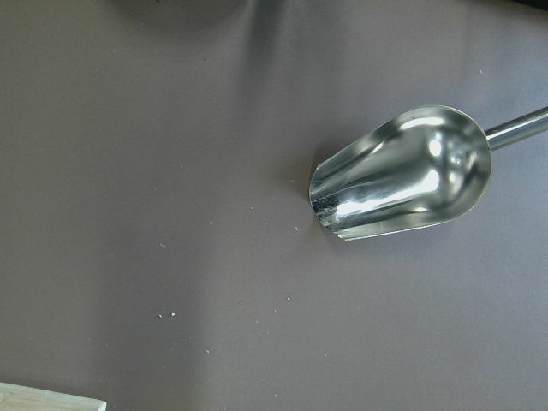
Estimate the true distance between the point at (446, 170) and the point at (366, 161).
Approximately 6.8 centimeters
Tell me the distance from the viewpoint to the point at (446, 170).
Approximately 33.5 centimeters
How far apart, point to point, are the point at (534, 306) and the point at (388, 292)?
Approximately 14.3 centimeters
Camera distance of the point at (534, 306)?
Approximately 37.2 centimeters
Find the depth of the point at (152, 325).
Approximately 34.7 centimeters
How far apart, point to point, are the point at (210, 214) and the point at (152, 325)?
Approximately 11.0 centimeters
